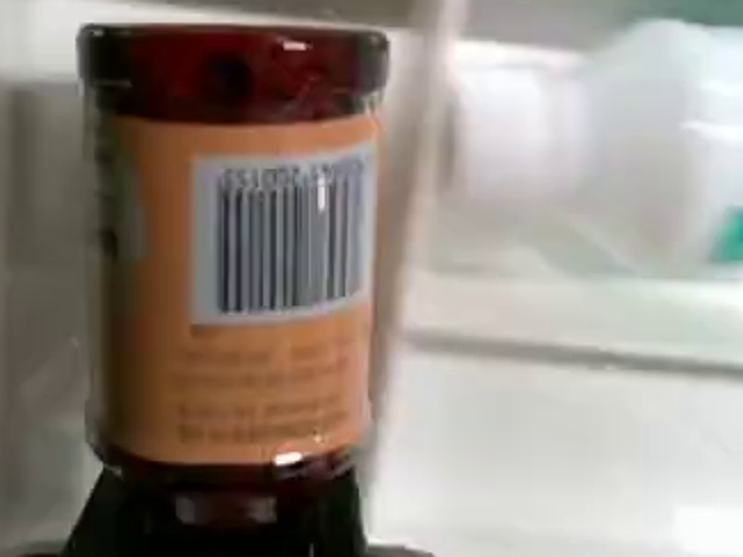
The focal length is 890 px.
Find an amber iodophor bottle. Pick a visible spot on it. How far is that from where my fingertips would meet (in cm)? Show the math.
Where the fingertips would meet: pixel (233, 505), depth ≈ 15.6 cm
Amber iodophor bottle: pixel (234, 135), depth ≈ 11.0 cm
Ahead = object depth − fingertip depth = 11.0 − 15.6 = -4.6 cm
Right of the fingertips ≈ 0.3 cm
Down from the fingertips ≈ -6.1 cm
Total distance = √(ahead² + right² + down²) = √((-4.6)² + 0.3² + (-6.1)²) = 7.6 cm
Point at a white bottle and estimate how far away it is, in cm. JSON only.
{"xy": [700, 147], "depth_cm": 14.3}
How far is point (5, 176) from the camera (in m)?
0.173
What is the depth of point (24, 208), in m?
0.181
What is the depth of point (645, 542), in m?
0.210
